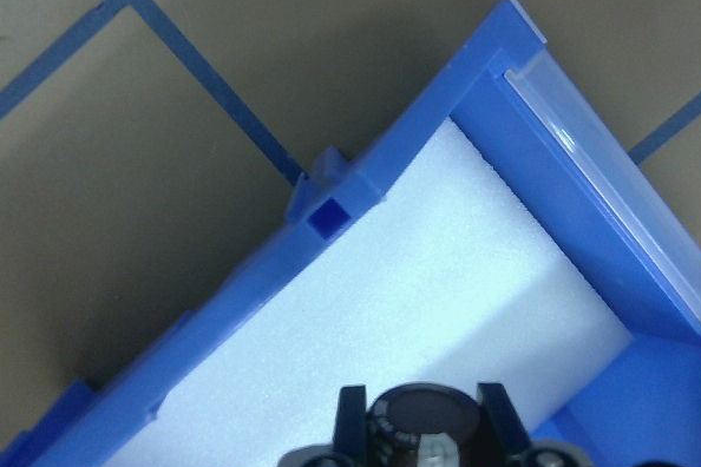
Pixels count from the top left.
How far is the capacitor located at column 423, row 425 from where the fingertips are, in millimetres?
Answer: The gap between the jaw tips and the capacitor located at column 423, row 425 is about 30 mm.
